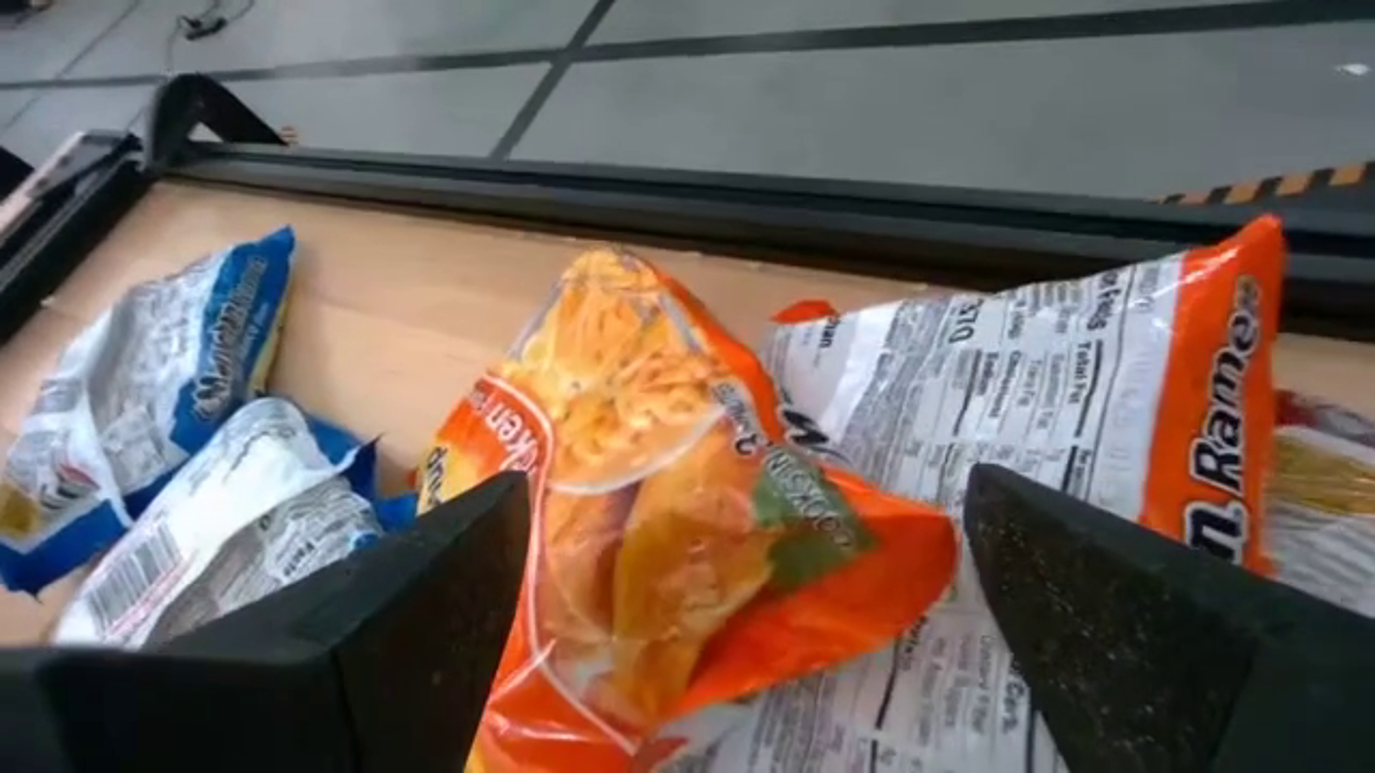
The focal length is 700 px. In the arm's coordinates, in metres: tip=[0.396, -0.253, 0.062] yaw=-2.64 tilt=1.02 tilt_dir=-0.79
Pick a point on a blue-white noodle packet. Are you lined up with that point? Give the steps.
Blue-white noodle packet: at (261, 514)
Where the gripper would land, going straight down: (764, 519)
Error right in the image ≈ -0.165 m
Error up in the image ≈ 0.039 m
Image right, in the arm's axes = (cos(yaw), sin(yaw)) = (cos(-2.64), sin(-2.64)) = (-0.877, -0.481)
Image up, in the arm's axes = (-sin(yaw), cos(yaw)) = (0.481, -0.877)
Move = error right × image right + error up × image up = -0.165 × (-0.877, -0.481) + 0.039 × (0.481, -0.877) = (0.163, 0.045) m
Goal = tip + move = (0.396, -0.253) + (0.163, 0.045) = (0.559, -0.208) m
Distance to move = √(0.163² + 0.045²) = 0.169 m
Lined up (within 0.02 m)? 0.169 ≥ 0.02, so no
